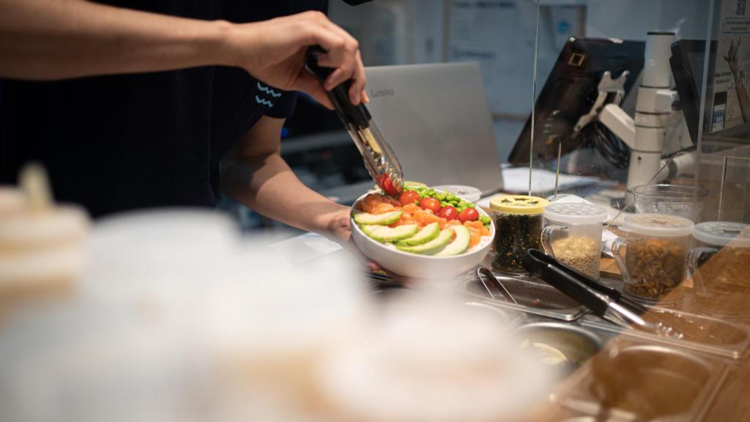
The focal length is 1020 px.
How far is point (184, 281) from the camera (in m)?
0.727
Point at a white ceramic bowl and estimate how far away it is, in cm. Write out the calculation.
Position in the image: (416, 260)
Endpoints: (354, 243), (480, 261)
Size in pixels = √((480 − 354)² + (261 − 243)²) = 127 px
Actual size ≈ 14.8 cm
Distance from the camera = focal length × actual size / size in pixels = 1020 × 14.8 / 127 = 118.9 cm
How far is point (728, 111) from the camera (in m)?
1.497
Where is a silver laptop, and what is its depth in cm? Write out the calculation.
Position in the image: (437, 122)
Endpoints: (383, 67), (500, 188)
Size in pixels = √((500 − 383)² + (188 − 67)²) = 168 px
Actual size ≈ 33.0 cm
Distance from the camera = focal length × actual size / size in pixels = 1020 × 33.0 / 168 = 200.4 cm
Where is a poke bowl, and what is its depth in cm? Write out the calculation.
Position in the image: (422, 232)
Endpoints: (349, 221), (491, 241)
Size in pixels = √((491 − 349)² + (241 − 221)²) = 143 px
Actual size ≈ 17.1 cm
Distance from the camera = focal length × actual size / size in pixels = 1020 × 17.1 / 143 = 122.0 cm
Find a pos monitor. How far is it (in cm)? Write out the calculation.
Position in the image: (573, 94)
Endpoints: (515, 163), (620, 40)
Size in pixels = √((620 − 515)² + (163 − 40)²) = 162 px
Actual size ≈ 28.7 cm
Distance from the camera = focal length × actual size / size in pixels = 1020 × 28.7 / 162 = 180.7 cm
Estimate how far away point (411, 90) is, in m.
1.927
